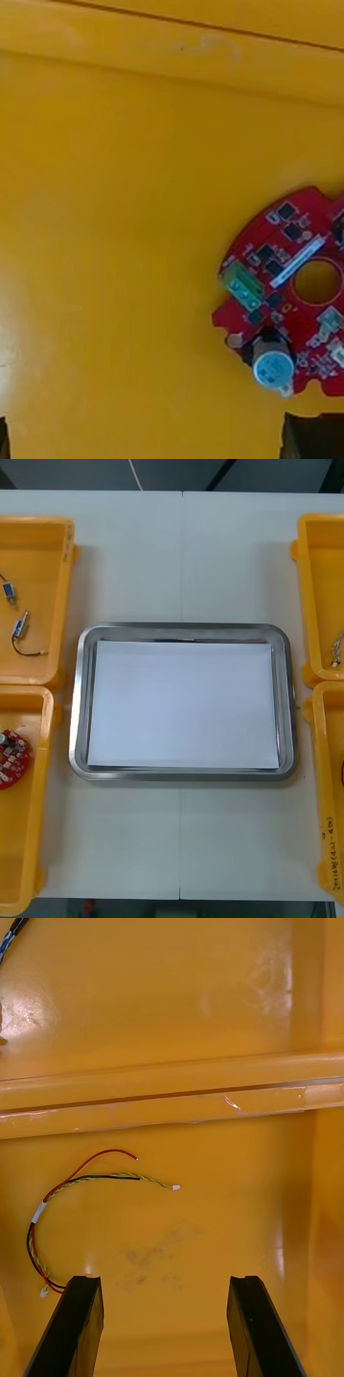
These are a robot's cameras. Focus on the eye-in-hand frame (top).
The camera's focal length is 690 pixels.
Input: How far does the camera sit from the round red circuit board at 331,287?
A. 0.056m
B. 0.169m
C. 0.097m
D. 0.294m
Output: D
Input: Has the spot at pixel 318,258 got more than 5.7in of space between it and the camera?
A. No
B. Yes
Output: B
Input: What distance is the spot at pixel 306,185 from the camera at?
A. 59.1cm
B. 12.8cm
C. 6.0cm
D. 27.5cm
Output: D
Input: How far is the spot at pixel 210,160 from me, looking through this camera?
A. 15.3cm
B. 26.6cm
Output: B
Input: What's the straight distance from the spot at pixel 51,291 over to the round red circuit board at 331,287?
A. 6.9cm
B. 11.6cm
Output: B
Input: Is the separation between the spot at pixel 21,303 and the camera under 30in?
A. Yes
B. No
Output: A
